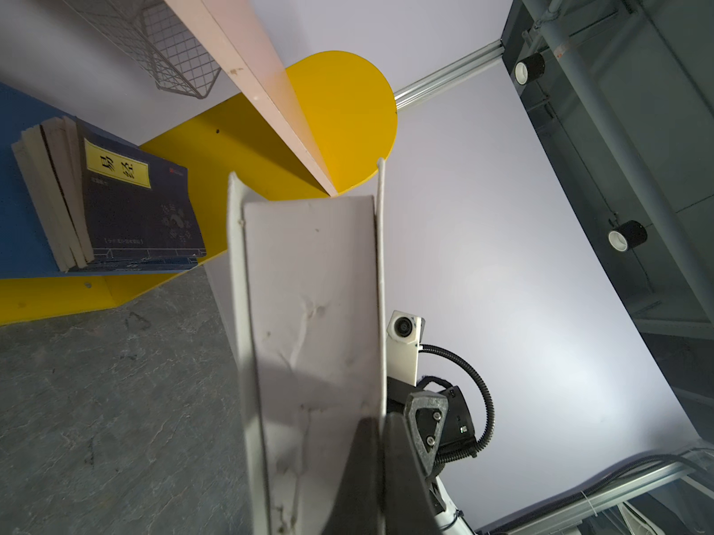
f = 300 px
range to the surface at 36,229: 30.2 centimeters.
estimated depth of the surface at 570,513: 64.7 centimeters.
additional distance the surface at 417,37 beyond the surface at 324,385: 56.2 centimeters.
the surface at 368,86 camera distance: 44.7 centimeters.
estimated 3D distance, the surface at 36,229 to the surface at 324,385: 36.5 centimeters.
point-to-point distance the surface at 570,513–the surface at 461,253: 59.4 centimeters.
